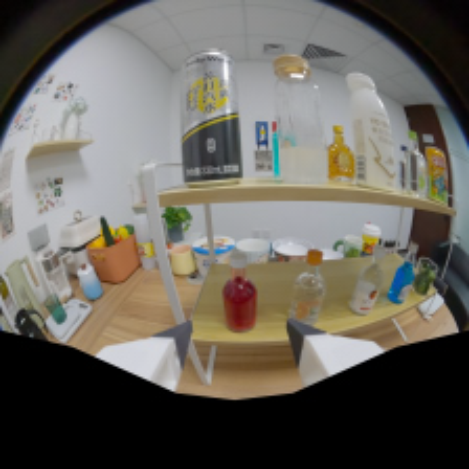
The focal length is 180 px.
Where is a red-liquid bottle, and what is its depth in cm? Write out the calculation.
Position in the image: (239, 294)
Opposite edges: (222, 292), (256, 292)
Apparent span = 256 - 222 = 34 px
True span ≈ 3.6 cm
Depth = focal length × true span / apparent span = 180 × 3.6 / 34 = 19.1 cm
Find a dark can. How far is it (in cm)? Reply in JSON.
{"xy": [208, 99], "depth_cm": 11.6}
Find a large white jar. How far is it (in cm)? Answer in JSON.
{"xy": [375, 158], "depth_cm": 12.7}
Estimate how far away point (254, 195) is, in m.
0.131
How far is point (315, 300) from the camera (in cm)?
18.1
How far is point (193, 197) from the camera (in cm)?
13.3
